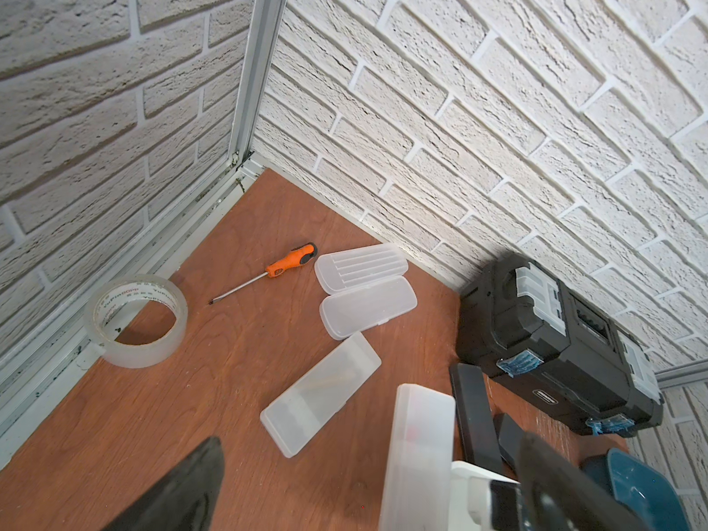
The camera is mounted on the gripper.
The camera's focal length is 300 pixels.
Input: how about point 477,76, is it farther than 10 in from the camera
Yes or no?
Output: Yes
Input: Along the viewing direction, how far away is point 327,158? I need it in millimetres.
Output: 634 mm
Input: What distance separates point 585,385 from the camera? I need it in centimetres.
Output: 54.2 cm
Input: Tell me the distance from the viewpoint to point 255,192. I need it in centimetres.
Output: 59.8 cm
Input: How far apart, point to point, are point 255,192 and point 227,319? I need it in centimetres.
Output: 25.4 cm
